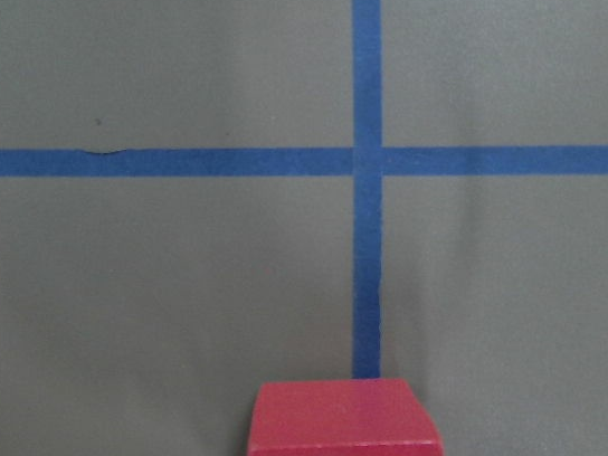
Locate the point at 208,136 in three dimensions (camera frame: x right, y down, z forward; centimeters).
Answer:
(-3.4, -3.3, 18.8)

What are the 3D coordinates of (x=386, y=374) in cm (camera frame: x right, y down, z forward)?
(2.9, 5.2, 18.3)

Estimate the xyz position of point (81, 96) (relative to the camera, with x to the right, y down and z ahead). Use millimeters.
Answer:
(-82, -48, 192)

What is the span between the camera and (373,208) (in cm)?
18.4

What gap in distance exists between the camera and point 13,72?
193 mm

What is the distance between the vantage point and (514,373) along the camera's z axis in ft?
0.59

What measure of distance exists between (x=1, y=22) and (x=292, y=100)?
112 mm

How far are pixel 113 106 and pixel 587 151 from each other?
0.554 feet

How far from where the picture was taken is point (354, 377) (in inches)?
7.24

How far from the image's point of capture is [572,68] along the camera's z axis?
0.593 feet

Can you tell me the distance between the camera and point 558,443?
17.9cm

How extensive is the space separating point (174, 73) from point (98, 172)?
4.6 centimetres

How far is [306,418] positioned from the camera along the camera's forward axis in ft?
0.48

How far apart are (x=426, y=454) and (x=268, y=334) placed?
0.07 meters

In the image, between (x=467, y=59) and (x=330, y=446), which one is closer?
(x=330, y=446)

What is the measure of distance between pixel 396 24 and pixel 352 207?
66 mm

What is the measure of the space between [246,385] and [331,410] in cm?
4.6

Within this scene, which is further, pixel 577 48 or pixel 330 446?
pixel 577 48

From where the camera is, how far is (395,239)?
18.4 cm

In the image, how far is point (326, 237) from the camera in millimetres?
185

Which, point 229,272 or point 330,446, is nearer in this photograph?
point 330,446
